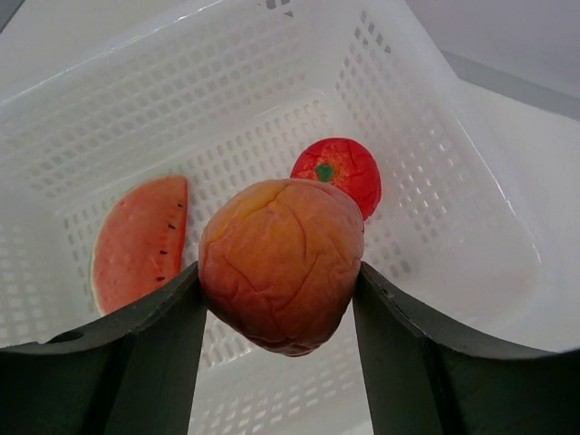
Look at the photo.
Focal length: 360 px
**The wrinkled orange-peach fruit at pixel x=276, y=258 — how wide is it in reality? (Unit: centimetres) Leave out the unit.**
5.4

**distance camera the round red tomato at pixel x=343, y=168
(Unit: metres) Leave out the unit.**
0.224

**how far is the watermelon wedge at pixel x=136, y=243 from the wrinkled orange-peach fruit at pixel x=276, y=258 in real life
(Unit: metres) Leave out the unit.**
0.185

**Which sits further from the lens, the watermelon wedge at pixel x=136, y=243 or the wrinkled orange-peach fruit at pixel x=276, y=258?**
watermelon wedge

